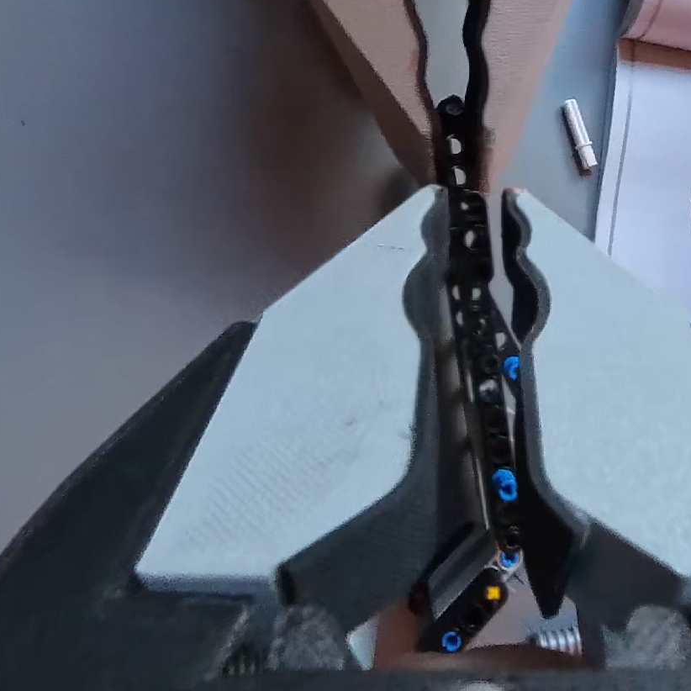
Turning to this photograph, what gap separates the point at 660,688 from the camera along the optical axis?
52 millimetres

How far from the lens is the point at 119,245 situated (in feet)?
0.74

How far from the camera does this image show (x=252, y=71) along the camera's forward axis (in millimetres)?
219

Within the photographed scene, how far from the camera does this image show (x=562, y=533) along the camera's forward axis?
0.07m

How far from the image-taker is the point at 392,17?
0.470ft

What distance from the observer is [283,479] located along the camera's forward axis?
7.8 cm
